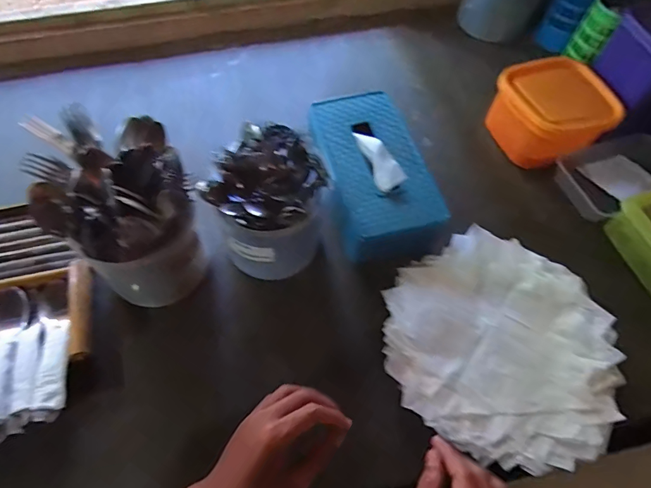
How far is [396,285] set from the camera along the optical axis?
52.4cm

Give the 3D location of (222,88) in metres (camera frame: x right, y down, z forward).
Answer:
(-0.187, -0.281, 0.750)

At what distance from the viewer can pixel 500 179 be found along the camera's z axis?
2.260 feet

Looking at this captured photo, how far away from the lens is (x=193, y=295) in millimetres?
544

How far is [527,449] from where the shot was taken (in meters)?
0.455

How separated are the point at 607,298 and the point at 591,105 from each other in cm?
27.5

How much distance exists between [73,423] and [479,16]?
925mm

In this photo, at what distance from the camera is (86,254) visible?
1.290 ft

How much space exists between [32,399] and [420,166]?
1.752 ft

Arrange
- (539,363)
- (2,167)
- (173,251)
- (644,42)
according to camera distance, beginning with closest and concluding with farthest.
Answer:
(173,251) → (539,363) → (644,42) → (2,167)

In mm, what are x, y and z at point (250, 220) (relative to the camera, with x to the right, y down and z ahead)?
(-79, -25, 439)

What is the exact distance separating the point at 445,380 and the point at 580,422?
140 mm

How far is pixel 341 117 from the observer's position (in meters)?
0.601

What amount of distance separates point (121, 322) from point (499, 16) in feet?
2.700

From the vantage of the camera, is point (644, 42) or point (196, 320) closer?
point (196, 320)

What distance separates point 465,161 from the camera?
69.8cm

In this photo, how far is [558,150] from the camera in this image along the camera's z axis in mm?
664

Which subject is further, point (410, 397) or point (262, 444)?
point (410, 397)

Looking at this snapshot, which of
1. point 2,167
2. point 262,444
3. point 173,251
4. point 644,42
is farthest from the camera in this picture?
point 2,167

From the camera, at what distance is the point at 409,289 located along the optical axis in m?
0.524

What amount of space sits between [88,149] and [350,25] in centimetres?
62.1

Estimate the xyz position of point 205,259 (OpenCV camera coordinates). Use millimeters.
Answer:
(-161, 21, 556)

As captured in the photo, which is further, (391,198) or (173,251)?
(391,198)
